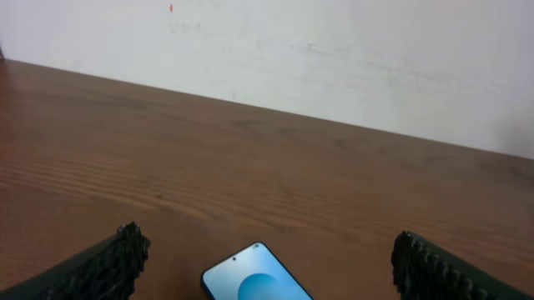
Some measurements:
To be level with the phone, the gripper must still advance 4 in.
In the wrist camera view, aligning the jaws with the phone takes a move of 1 in to the left and 6 in down.
